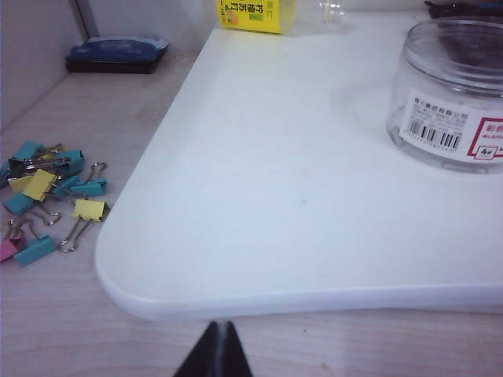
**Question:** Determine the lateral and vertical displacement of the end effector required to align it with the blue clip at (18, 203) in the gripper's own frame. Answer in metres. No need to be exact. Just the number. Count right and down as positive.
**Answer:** [-0.19, 0.07]

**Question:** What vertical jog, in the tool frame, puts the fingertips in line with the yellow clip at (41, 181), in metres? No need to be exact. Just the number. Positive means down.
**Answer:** 0.06

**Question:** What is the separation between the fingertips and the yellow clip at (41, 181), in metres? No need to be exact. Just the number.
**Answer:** 0.28

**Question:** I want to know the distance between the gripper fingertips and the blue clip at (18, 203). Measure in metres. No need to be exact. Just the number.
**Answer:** 0.27

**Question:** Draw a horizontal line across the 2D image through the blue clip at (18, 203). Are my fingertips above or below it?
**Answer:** below

